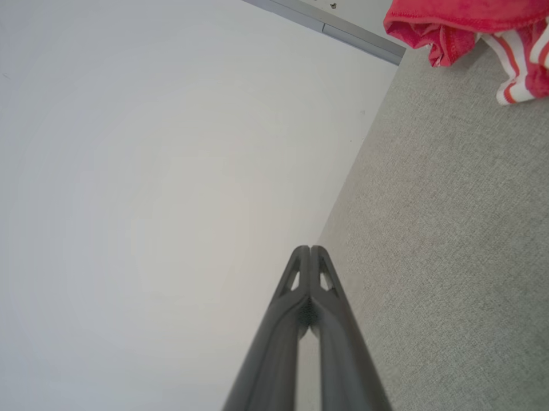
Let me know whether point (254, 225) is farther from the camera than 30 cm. Yep.
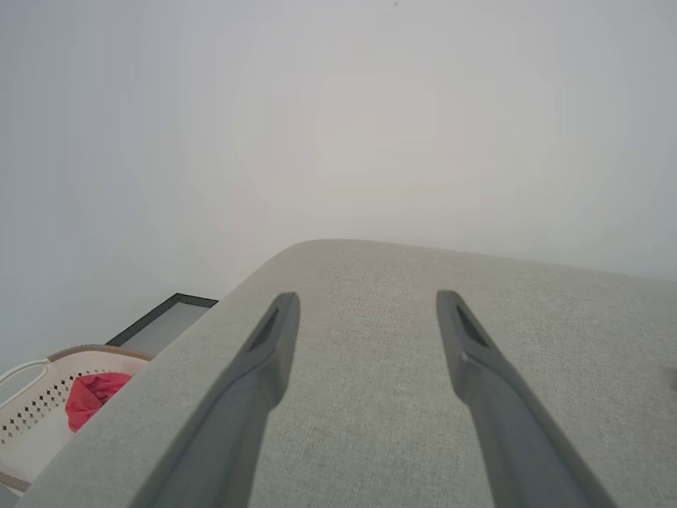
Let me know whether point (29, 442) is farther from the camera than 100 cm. Nope.
